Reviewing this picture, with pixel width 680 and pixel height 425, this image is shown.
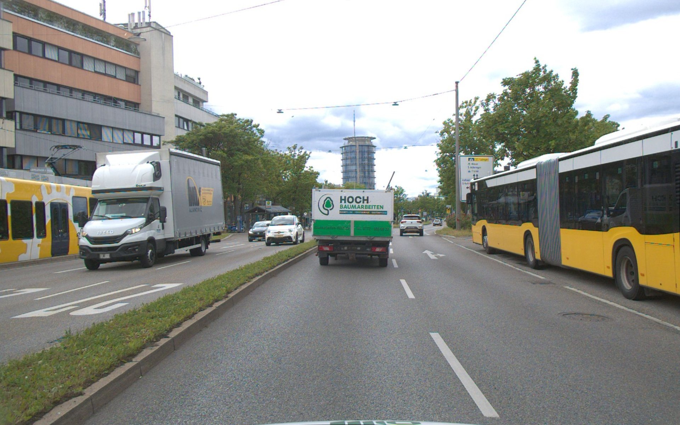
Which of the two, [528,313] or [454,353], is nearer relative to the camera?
[454,353]

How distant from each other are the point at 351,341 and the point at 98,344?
280 cm

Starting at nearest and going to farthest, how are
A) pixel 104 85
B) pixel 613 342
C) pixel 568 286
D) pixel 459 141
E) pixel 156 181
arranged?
pixel 613 342, pixel 568 286, pixel 156 181, pixel 459 141, pixel 104 85

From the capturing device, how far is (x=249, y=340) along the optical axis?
6.82 metres

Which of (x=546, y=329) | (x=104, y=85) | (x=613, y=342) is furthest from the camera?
(x=104, y=85)

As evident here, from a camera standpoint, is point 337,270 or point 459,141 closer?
point 337,270

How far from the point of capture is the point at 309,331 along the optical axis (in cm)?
741

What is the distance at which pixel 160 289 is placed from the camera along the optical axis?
11.8 m

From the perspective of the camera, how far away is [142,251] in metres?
17.4

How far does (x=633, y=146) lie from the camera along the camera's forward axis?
402 inches

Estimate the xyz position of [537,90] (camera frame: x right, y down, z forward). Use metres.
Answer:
(8.72, -5.16, 26.04)

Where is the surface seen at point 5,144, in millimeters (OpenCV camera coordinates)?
(-27411, -4956, 46034)

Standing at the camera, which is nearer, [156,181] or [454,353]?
[454,353]

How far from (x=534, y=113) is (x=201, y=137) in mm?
39732

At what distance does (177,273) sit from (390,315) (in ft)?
27.0

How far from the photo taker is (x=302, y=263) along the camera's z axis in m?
17.1

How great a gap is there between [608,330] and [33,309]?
9214 mm

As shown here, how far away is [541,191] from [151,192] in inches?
472

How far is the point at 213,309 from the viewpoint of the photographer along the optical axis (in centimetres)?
810

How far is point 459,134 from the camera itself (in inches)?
1770

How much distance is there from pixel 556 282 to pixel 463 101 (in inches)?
1336

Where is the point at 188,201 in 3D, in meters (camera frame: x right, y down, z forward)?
(-5.65, -0.26, 20.59)

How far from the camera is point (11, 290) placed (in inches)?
511
